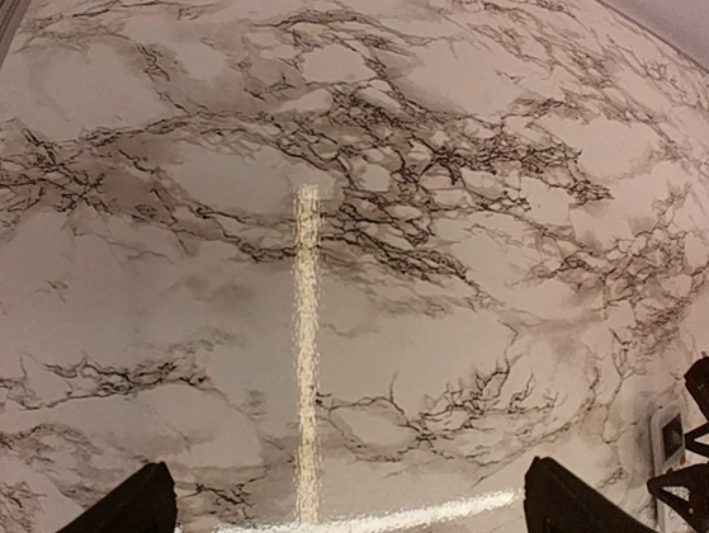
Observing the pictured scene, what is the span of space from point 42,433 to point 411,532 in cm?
24.5

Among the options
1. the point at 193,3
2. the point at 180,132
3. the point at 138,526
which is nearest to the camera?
the point at 138,526

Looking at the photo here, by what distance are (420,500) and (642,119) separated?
0.487 metres

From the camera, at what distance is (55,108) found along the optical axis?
0.235 metres

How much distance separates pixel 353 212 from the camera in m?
0.284

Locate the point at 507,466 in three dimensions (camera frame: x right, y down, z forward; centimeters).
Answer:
(11.4, 14.7, 28.0)

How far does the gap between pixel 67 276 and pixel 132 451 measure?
112mm

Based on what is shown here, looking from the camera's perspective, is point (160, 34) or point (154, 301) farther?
point (160, 34)

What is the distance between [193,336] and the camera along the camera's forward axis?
238 millimetres

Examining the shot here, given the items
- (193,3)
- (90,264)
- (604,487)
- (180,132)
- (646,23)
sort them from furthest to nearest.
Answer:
(646,23)
(604,487)
(193,3)
(180,132)
(90,264)

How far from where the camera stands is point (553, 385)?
305 mm

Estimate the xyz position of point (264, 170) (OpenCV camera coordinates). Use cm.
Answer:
(-5.9, -6.3, 27.1)

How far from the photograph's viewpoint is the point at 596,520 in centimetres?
6.1

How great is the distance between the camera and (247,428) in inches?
9.30

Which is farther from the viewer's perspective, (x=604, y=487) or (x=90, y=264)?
(x=604, y=487)

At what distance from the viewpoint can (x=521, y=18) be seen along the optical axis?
0.391 meters

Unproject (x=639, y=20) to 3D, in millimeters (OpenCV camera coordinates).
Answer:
(458, -391, 504)

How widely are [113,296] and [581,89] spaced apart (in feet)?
1.552

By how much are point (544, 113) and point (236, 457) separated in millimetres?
384

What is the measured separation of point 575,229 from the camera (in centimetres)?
34.4

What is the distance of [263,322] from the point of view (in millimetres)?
252

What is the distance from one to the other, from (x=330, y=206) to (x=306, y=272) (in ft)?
0.155

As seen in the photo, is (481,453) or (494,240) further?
(494,240)
